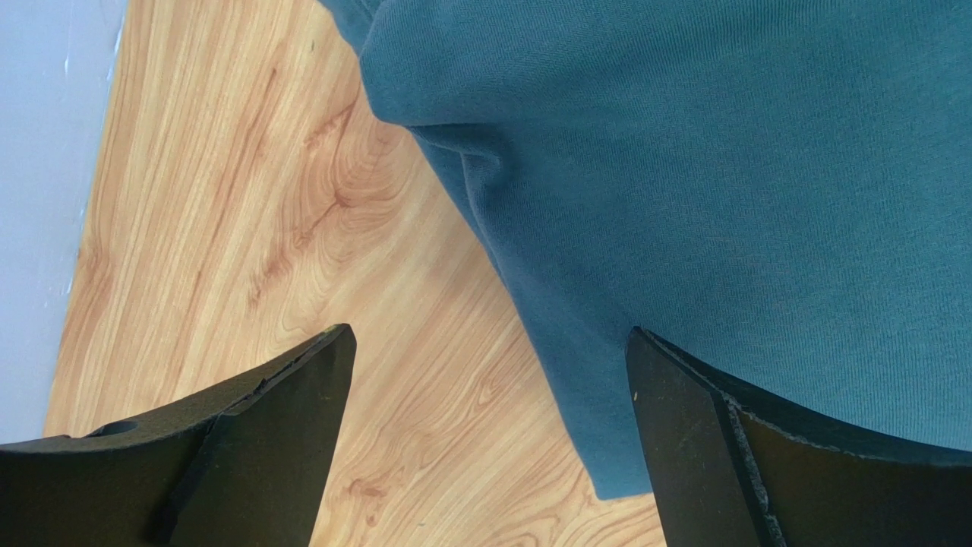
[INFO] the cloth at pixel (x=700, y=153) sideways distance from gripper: 60 millimeters right.
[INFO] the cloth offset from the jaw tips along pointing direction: 38 millimeters.
